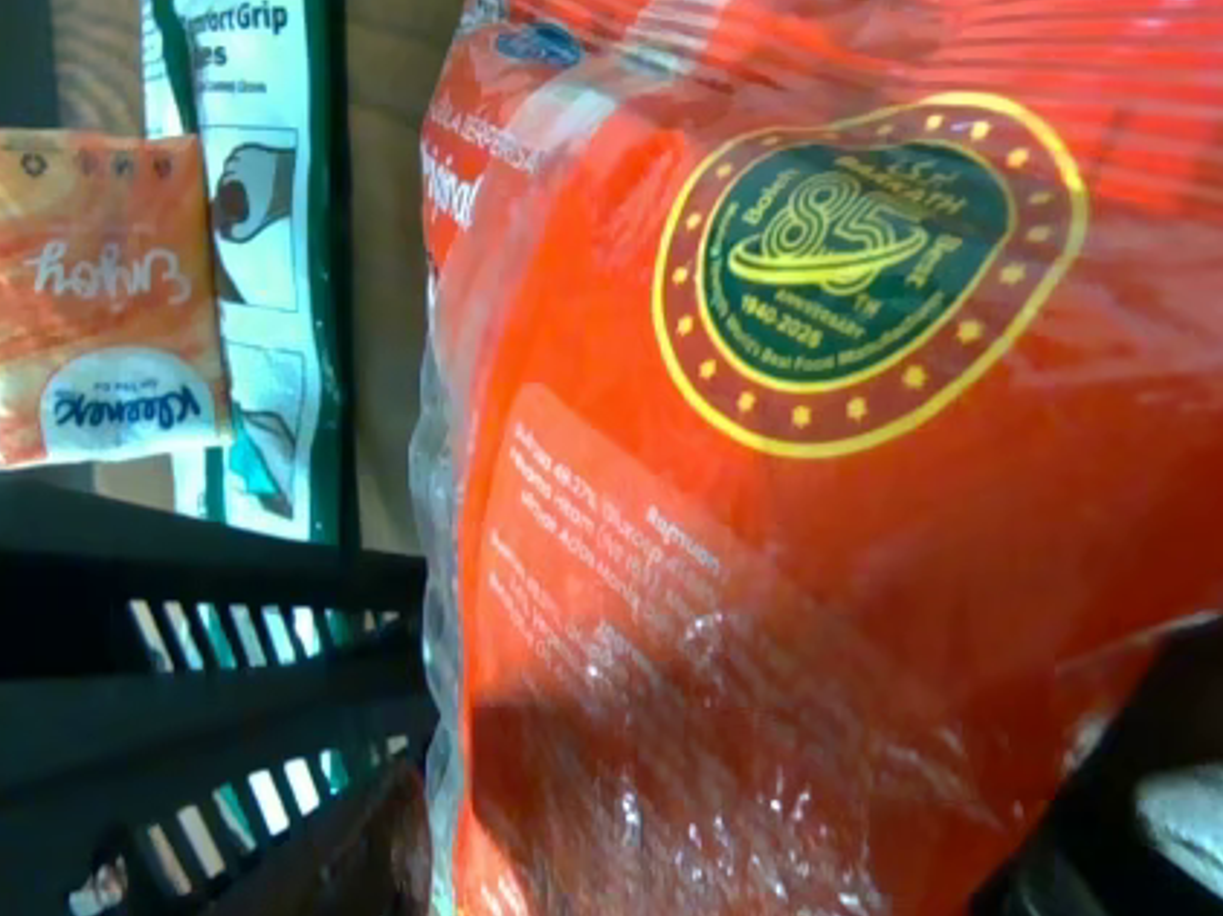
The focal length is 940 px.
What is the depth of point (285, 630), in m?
0.156
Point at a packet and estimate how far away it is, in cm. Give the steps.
Pixel: (76, 207)
Edges: (64, 130), (104, 458)
Span in pixels = sqrt((104 - 64)^2 + (458 - 130)^2) = 330 px
True span: about 7.2 cm
Depth = focal length * true span / span in pixels = 940 * 7.2 / 330 = 20.5 cm
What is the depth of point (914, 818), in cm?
7.0
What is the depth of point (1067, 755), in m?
0.068
